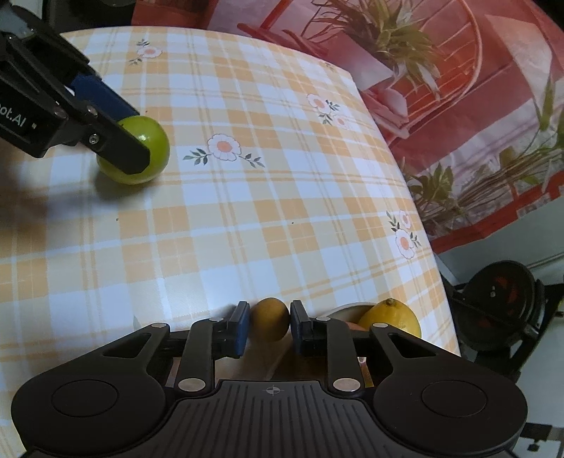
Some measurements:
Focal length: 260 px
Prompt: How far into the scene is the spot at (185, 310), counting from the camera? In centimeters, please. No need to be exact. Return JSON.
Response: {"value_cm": 15}

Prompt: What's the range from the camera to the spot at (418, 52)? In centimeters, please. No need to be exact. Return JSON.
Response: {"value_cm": 34}

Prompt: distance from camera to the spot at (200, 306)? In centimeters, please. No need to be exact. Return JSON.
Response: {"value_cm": 16}

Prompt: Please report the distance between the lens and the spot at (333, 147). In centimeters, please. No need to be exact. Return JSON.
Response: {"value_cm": 29}

